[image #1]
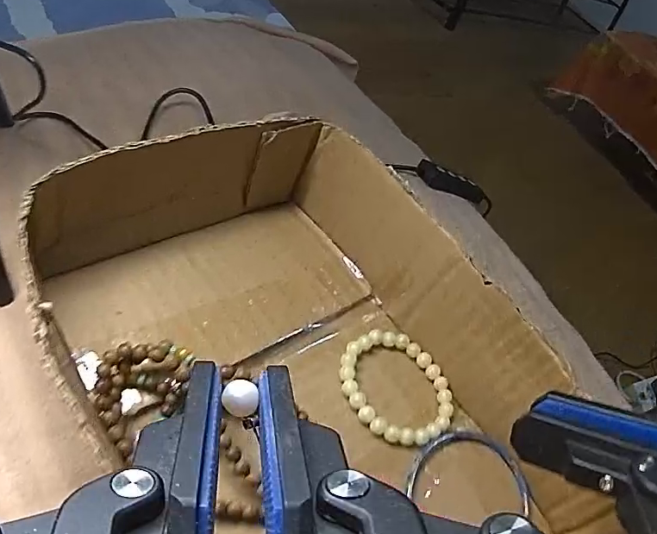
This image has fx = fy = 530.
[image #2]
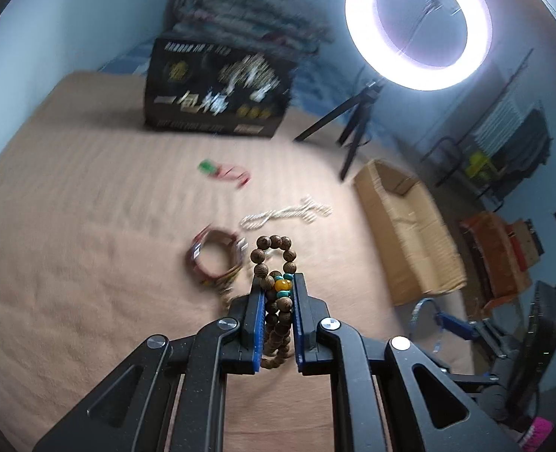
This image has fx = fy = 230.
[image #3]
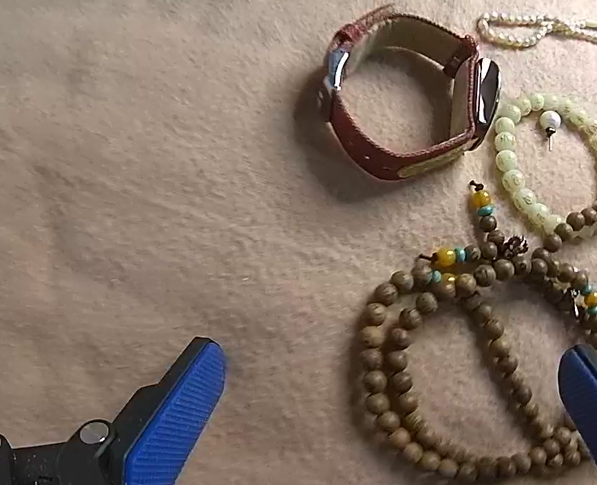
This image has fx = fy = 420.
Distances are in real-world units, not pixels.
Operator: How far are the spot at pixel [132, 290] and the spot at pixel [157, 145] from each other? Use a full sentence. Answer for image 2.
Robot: From the spot at pixel [132, 290] to the spot at pixel [157, 145] it is 217 millimetres.
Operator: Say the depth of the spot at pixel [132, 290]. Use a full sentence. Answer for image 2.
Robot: The distance between the lens and the spot at pixel [132, 290] is 189 millimetres.
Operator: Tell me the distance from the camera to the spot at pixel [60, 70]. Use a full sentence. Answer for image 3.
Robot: From the lens, the spot at pixel [60, 70] is about 134 millimetres away.
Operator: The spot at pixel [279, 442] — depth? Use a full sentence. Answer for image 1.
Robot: From the lens, the spot at pixel [279, 442] is about 92 millimetres away.
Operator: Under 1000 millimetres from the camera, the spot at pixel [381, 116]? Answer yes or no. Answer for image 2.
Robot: no
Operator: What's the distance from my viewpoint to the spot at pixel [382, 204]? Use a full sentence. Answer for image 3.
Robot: The spot at pixel [382, 204] lies at roughly 130 millimetres from the camera.
